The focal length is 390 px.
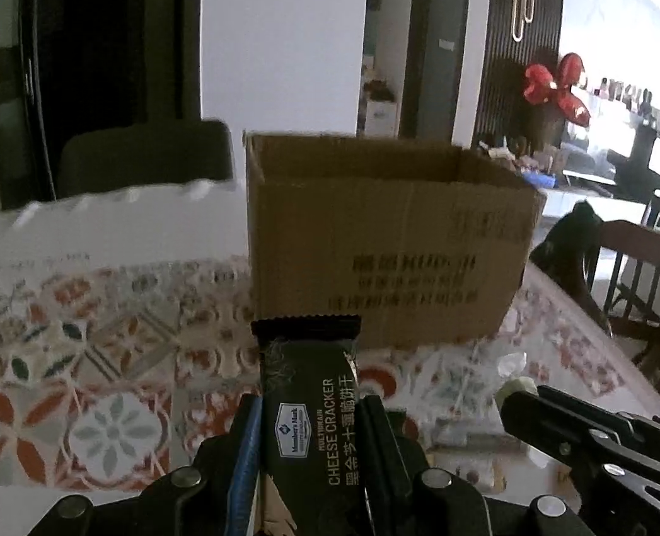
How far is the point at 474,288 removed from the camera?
30.9 cm

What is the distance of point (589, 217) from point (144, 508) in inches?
27.30

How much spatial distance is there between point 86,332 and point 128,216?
28.0 cm

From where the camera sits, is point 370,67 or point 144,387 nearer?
point 144,387

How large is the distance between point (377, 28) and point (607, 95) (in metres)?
2.388

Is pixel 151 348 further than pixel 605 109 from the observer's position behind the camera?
No

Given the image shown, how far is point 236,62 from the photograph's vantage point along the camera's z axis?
1.215m

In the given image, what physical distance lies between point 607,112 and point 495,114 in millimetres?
1222

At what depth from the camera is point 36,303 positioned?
1.126ft

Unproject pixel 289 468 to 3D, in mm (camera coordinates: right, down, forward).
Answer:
(-11, 57, 100)

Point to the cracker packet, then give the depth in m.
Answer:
[315,448], 0.105 m

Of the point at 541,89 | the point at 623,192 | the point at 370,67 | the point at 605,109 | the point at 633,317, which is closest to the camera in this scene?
the point at 633,317

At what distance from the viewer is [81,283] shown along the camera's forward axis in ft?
1.250

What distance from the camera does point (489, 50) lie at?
6.908 feet

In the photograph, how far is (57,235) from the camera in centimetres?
48.1

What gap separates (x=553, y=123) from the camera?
227.6 cm

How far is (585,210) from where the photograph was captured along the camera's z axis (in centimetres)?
54.9

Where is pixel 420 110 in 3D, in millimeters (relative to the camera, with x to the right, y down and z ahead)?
(818, -1434, 3245)
